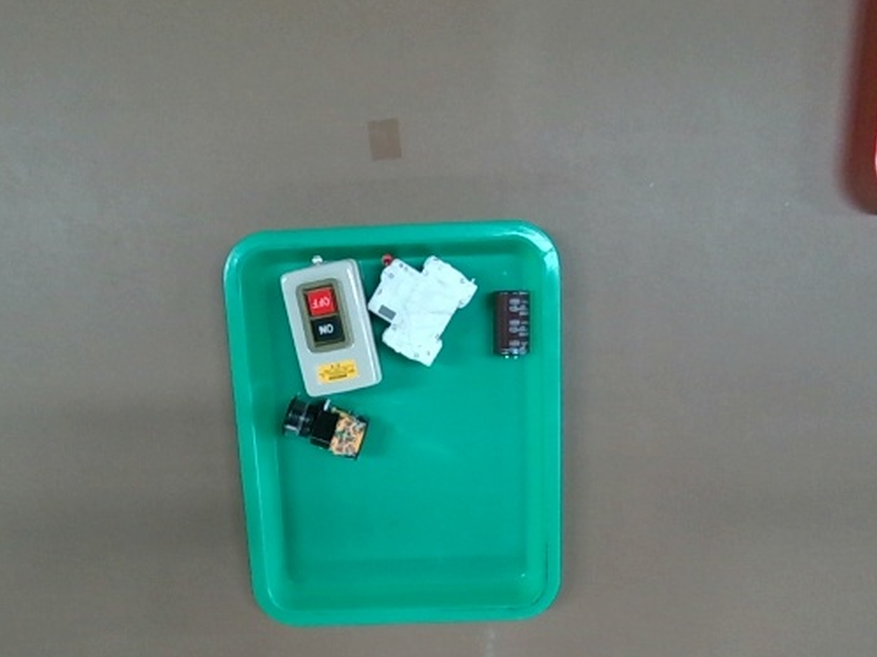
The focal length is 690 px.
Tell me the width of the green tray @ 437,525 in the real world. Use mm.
About 262 millimetres.
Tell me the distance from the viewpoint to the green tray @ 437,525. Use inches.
Somewhere near 23.7 inches.
